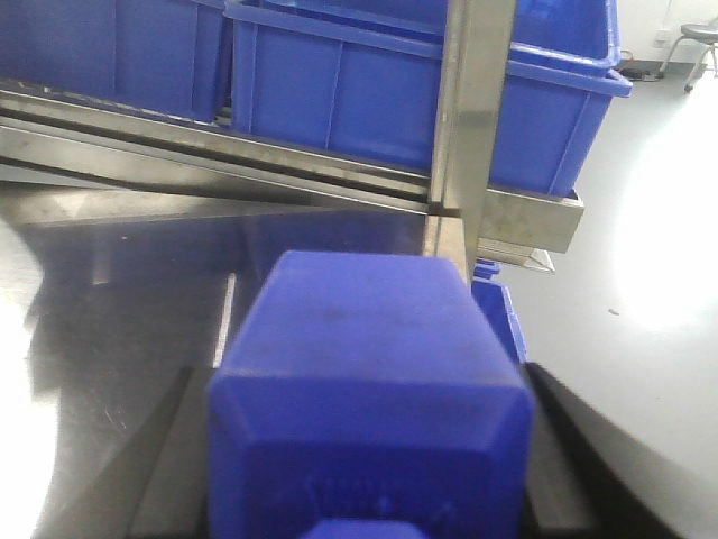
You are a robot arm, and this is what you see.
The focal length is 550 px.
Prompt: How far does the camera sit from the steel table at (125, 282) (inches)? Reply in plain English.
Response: In camera coordinates, the steel table at (125, 282) has a depth of 19.5 in.

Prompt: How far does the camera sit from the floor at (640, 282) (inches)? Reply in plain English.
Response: In camera coordinates, the floor at (640, 282) has a depth of 78.3 in.

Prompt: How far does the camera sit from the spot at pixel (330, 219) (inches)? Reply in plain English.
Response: In camera coordinates, the spot at pixel (330, 219) has a depth of 24.7 in.

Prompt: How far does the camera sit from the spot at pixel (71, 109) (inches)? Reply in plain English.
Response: In camera coordinates, the spot at pixel (71, 109) has a depth of 26.8 in.

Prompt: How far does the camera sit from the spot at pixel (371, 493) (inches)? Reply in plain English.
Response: In camera coordinates, the spot at pixel (371, 493) has a depth of 2.8 in.

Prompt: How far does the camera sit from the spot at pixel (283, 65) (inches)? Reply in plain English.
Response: In camera coordinates, the spot at pixel (283, 65) has a depth of 26.4 in.

